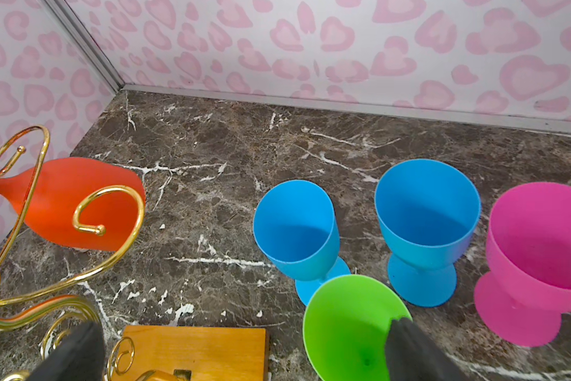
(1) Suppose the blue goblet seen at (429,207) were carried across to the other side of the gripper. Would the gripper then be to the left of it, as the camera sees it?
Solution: no
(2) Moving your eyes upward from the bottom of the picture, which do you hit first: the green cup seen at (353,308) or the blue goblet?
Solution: the green cup
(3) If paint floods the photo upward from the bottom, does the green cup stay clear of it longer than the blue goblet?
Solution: no
